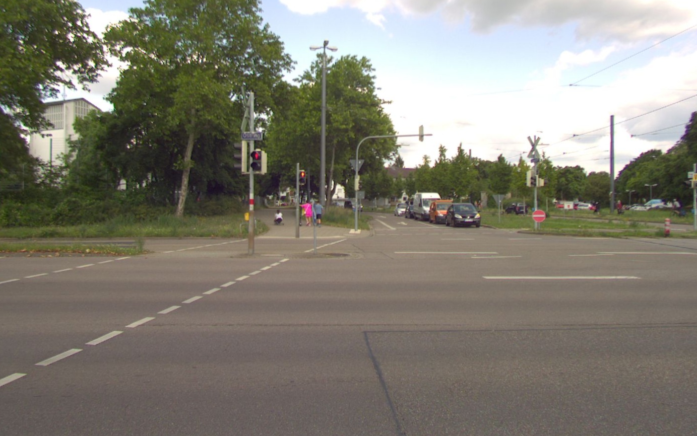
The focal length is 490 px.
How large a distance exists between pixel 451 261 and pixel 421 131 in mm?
16908

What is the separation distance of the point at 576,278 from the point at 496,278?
147cm

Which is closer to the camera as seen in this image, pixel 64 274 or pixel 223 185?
pixel 64 274

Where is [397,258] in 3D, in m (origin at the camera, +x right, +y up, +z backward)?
(1.25, -1.00, -12.93)

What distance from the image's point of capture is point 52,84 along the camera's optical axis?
69.8ft

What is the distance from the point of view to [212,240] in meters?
20.8

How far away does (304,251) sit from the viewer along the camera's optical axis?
1509 cm

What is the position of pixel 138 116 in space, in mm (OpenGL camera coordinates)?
(-11603, 5407, -26275)

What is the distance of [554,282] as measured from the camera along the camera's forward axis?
930cm

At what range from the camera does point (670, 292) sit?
813 cm

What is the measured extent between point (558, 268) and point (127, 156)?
107ft

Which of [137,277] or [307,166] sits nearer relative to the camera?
[137,277]

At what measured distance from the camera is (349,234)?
85.1 feet

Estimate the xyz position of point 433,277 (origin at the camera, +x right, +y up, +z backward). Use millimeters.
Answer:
(1608, -1097, -9713)

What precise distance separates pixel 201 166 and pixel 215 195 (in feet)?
27.2

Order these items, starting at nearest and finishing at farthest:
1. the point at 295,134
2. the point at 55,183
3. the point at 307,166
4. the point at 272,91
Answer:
the point at 272,91
the point at 55,183
the point at 295,134
the point at 307,166

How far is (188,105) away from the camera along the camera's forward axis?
23880mm

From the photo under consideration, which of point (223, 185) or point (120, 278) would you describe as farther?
point (223, 185)

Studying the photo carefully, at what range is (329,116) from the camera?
37.9 m

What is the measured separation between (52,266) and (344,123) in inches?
1099

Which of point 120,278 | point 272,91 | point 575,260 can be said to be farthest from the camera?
point 272,91

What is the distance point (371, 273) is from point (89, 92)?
2124 centimetres

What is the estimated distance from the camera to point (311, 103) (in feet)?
128
